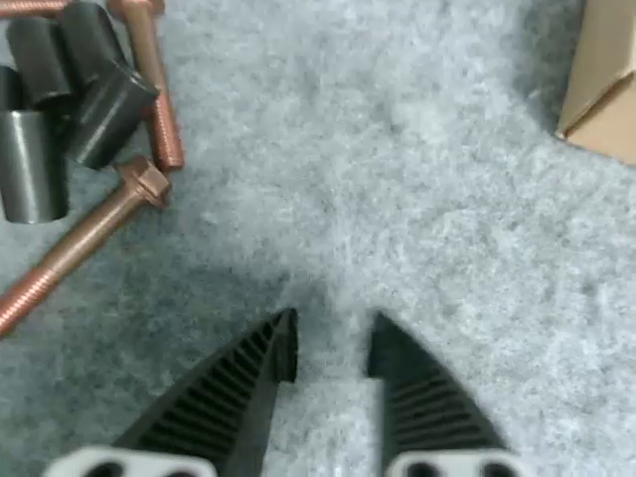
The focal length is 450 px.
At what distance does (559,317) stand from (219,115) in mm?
134

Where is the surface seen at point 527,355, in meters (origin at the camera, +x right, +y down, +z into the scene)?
(0.063, 0.037, 0.144)

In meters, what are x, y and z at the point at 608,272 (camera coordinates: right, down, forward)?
(0.095, 0.011, 0.153)

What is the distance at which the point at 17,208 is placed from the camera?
0.467ft

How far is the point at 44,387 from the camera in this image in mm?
134

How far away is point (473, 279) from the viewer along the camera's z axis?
0.488 ft

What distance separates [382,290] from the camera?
14.7cm

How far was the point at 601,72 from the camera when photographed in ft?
0.468

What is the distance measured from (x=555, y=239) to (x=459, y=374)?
0.058m

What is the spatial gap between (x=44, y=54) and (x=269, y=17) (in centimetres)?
7.9

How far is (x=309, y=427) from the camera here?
13.5cm

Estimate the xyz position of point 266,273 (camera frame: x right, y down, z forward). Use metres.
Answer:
(-0.021, 0.011, 0.146)

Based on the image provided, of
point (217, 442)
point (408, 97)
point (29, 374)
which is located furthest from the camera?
point (408, 97)

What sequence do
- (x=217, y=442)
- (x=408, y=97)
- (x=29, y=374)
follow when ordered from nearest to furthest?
(x=217, y=442) → (x=29, y=374) → (x=408, y=97)

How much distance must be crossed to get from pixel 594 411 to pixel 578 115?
0.096 meters

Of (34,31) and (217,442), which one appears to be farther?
(34,31)

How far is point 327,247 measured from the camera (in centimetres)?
14.9

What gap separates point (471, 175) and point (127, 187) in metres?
0.115

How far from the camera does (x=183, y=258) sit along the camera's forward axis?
146 mm

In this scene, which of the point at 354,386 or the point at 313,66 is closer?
the point at 354,386

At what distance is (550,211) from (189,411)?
0.437ft

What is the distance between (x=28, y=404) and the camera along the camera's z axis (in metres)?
0.133

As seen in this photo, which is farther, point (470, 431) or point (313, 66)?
point (313, 66)
